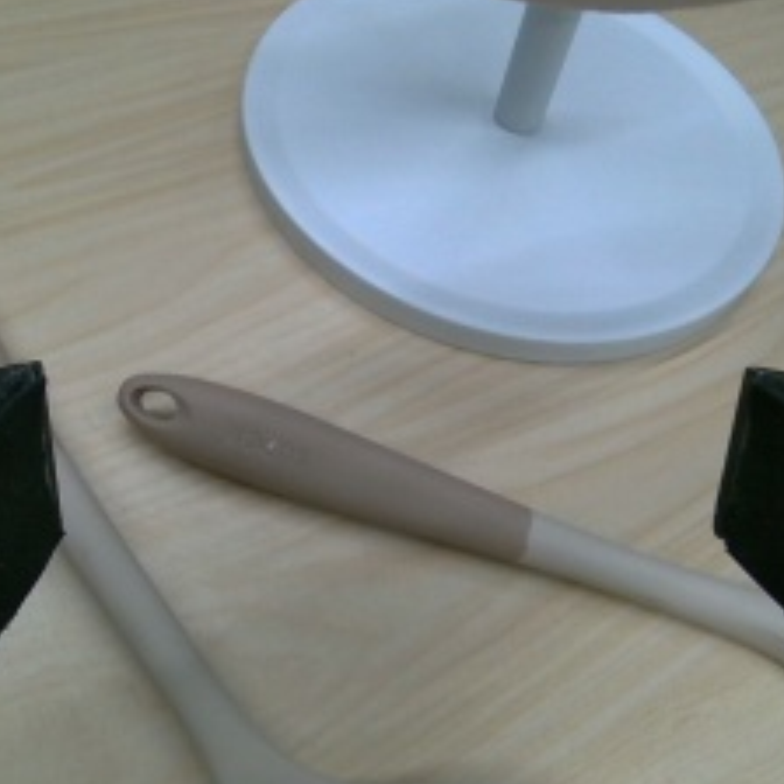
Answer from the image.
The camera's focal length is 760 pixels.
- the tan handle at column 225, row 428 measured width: 2.1 centimeters
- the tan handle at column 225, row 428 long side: 11.6 centimeters
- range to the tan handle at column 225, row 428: 20.4 centimeters
